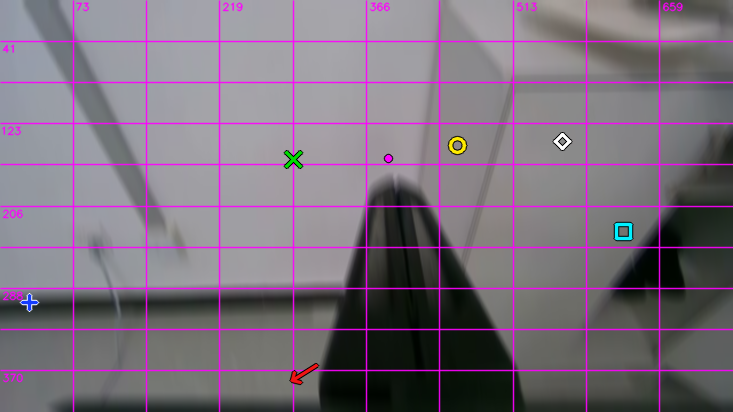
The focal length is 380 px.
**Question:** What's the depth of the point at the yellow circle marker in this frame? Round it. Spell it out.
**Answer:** forty-eight centimetres

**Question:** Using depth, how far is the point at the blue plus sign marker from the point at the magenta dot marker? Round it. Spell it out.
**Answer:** one hundred two centimetres

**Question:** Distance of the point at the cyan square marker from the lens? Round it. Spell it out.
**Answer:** forty-seven centimetres

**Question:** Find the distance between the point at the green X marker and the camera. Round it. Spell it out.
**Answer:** seventy-one centimetres

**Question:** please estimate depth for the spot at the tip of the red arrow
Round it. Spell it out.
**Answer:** eighty-nine centimetres

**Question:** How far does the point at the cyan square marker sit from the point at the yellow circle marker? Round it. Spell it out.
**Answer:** twenty-three centimetres

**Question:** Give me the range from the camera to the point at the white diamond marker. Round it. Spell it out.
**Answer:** thirty-six centimetres

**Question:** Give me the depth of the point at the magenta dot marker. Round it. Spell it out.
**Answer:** seventy-two centimetres

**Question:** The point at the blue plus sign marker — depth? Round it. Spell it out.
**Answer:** ninety-eight centimetres

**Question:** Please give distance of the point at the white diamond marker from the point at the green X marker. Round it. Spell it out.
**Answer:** forty-eight centimetres

